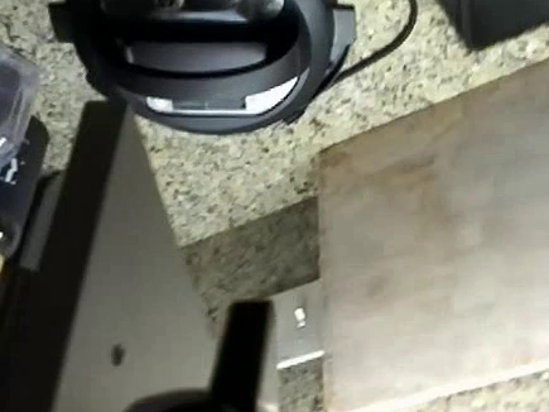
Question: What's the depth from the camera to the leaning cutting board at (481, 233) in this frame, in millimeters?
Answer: 999 millimeters

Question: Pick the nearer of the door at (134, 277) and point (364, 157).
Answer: the door at (134, 277)

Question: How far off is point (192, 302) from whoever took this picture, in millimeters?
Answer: 460 millimeters

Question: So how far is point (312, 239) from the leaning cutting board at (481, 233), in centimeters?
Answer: 30.3 centimeters

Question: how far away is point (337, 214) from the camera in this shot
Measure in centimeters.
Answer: 114.4 centimeters

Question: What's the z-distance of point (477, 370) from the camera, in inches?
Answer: 36.2 inches

